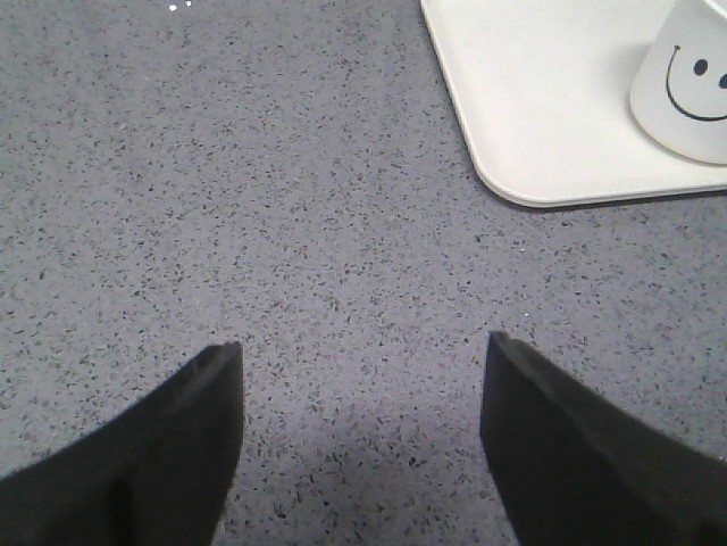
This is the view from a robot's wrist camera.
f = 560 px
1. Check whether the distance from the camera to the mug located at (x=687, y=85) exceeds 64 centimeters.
no
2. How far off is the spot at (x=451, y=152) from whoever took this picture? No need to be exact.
Estimated at 33 centimeters.
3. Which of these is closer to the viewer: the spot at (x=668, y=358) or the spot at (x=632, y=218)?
The spot at (x=668, y=358).
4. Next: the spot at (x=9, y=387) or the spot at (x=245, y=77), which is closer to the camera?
Closer: the spot at (x=9, y=387)
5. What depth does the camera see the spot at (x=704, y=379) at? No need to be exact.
26 centimeters from the camera.
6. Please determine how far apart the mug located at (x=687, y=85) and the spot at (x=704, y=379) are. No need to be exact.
Just about 16 centimeters.
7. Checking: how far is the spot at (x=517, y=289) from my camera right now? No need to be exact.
The camera is 28 centimeters from the spot at (x=517, y=289).
